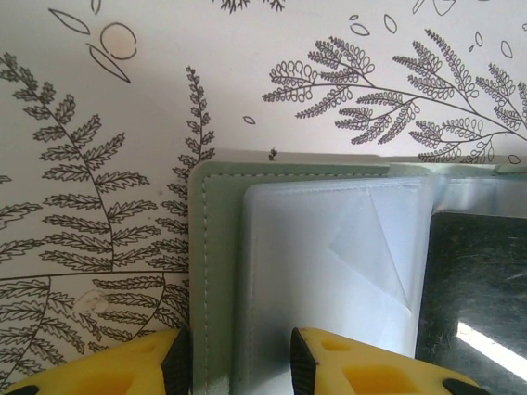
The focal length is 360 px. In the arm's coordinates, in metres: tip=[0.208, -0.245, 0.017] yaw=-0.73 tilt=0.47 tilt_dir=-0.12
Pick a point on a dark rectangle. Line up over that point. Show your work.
Dark rectangle: at (481, 305)
Going straight down, the gripper lands at: (237, 341)
Error right in the image ≈ 0.086 m
Error up in the image ≈ -0.005 m (as if seen from straight overhead; perspective puts the point's pixel above the landing spot)
Image right, in the arm's axes = (cos(yaw), sin(yaw)) = (cos(-0.73), sin(-0.73)) = (0.745, -0.667)
Image up, in the arm's axes = (-sin(yaw), cos(yaw)) = (0.667, 0.745)
Move = error right × image right + error up × image up = 0.086 × (0.745, -0.667) + (-0.005) × (0.667, 0.745) = (0.061, -0.061) m
New position = tip + move = (0.208, -0.245) + (0.061, -0.061) = (0.269, -0.306) m
Length of the move = √(0.061² + (-0.061)²) = 0.086 m
Lined up before moving (within 0.02 m)? 0.086 ≥ 0.02, so no
